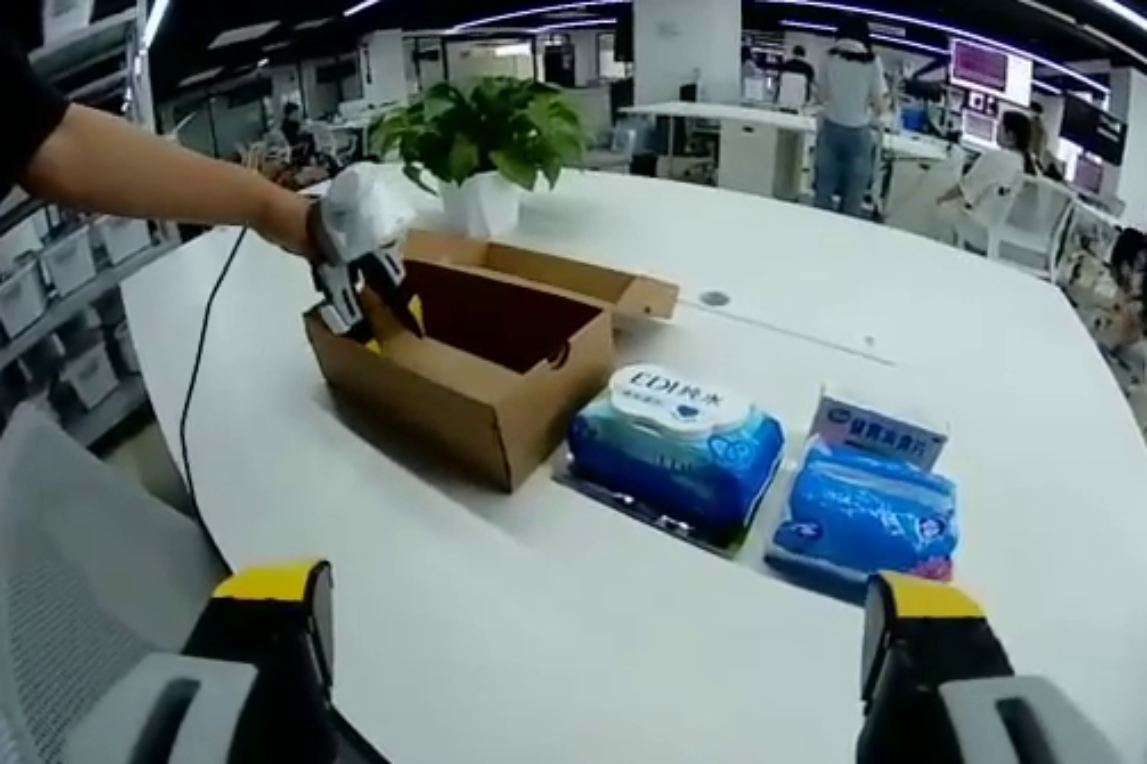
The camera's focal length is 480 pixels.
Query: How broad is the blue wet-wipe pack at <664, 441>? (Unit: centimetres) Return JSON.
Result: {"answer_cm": 14.1}
